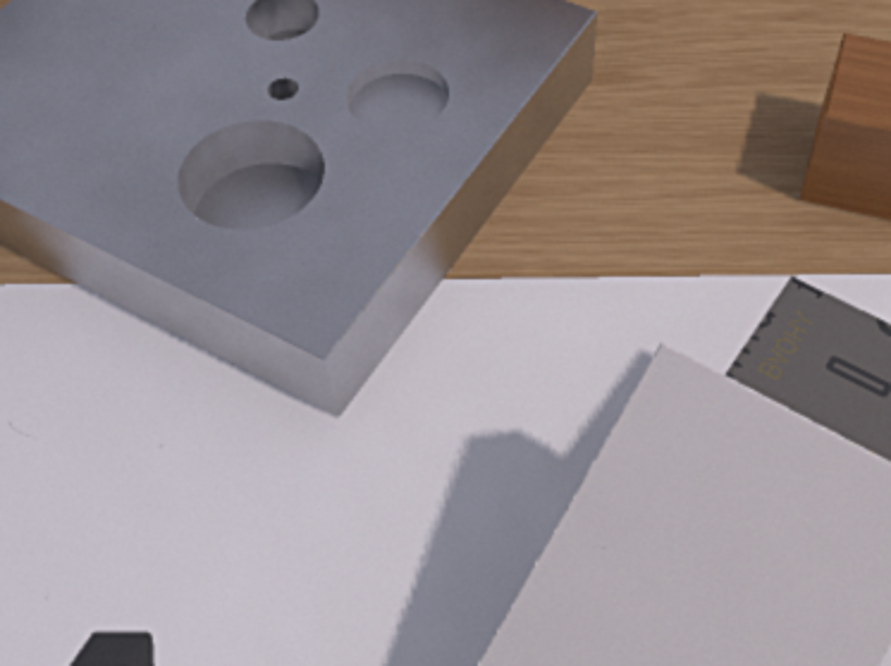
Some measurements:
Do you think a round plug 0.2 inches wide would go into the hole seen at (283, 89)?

Yes

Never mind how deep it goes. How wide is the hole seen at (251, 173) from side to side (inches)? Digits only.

1.7

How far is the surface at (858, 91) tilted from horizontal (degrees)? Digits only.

0

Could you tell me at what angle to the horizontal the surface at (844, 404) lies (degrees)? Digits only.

0

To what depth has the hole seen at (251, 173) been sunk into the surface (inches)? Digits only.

0.8

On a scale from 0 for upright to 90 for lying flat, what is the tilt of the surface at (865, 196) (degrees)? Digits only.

0

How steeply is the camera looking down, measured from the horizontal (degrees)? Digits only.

55

